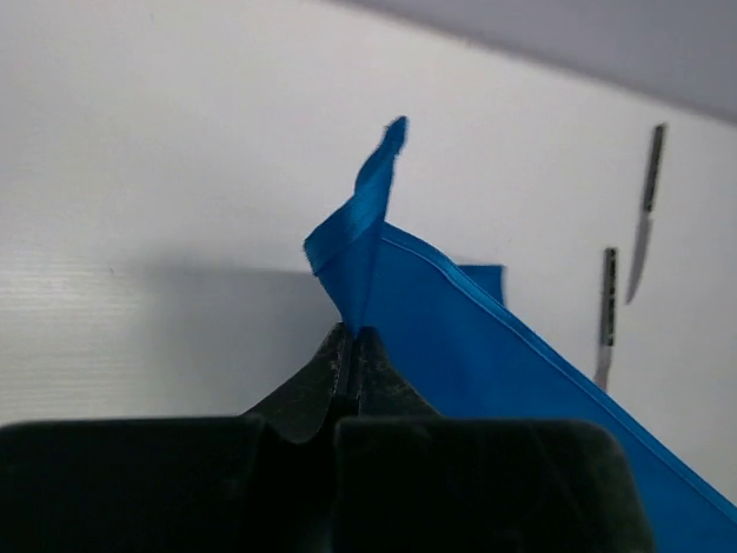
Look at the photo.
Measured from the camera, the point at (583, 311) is 522 mm away.
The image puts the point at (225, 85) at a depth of 365 mm.
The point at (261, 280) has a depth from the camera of 376 mm.
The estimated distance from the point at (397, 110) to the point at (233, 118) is 148 mm.
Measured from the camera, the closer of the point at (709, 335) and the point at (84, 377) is the point at (84, 377).
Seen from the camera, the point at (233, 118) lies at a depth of 367 mm.
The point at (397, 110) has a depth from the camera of 426 mm.
